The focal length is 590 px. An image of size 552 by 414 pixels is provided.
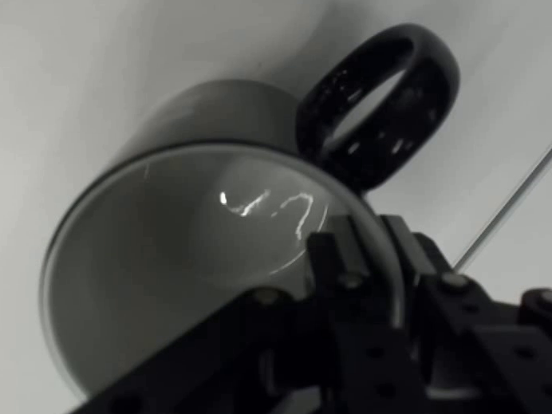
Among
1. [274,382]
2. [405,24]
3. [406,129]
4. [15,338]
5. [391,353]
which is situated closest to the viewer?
[391,353]

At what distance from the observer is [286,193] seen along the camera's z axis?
8.68 inches

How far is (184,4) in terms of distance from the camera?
0.204 meters

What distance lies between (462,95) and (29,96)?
6.30 inches

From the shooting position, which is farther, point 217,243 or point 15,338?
point 15,338

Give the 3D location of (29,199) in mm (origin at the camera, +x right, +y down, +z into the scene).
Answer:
(-99, -3, 232)

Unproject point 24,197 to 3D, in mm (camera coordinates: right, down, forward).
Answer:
(-101, -4, 232)

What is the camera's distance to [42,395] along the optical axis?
0.868 feet

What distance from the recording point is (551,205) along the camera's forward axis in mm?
227

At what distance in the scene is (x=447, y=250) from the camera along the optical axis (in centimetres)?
23.4

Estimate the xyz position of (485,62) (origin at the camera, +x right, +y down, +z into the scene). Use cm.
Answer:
(7.4, -5.1, 20.9)

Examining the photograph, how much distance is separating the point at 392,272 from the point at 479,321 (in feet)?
0.091

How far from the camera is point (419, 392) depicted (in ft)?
0.299

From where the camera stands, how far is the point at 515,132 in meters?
0.217

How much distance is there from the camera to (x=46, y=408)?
26.7 cm

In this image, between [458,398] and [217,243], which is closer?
[458,398]

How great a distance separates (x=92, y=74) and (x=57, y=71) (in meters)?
0.013

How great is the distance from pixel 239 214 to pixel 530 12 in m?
0.125

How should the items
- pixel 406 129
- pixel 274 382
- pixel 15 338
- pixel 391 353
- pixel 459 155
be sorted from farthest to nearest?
1. pixel 15 338
2. pixel 459 155
3. pixel 406 129
4. pixel 274 382
5. pixel 391 353

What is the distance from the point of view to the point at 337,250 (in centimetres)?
15.0

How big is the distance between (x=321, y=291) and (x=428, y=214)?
0.362ft

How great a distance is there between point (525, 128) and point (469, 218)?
3.9 centimetres

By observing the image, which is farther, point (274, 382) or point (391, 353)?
point (274, 382)
